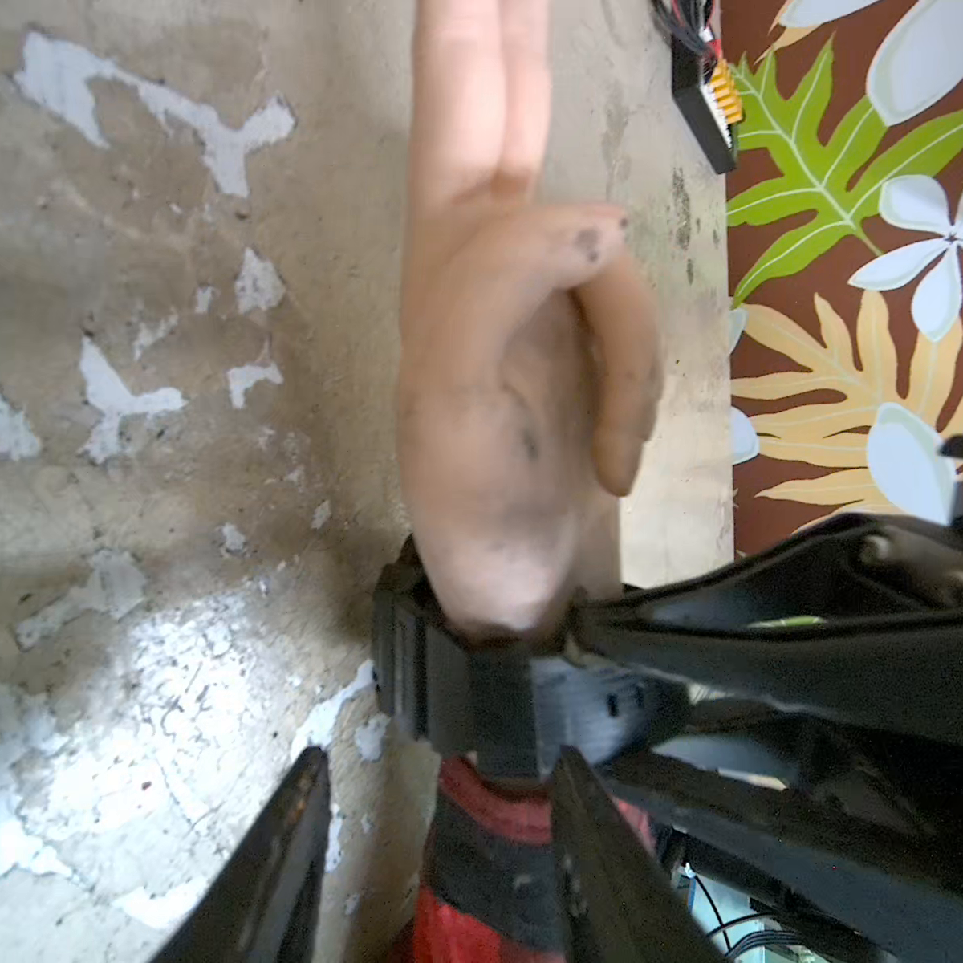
Operator: I need to line up with the black rubbery-strapped watch located at column 508, row 704. How far sideways?
Robot: 0.5 inches right
Operator: Guess how far the black rubbery-strapped watch located at column 508, row 704 is from the lens.
Robot: approx. 4.2 inches
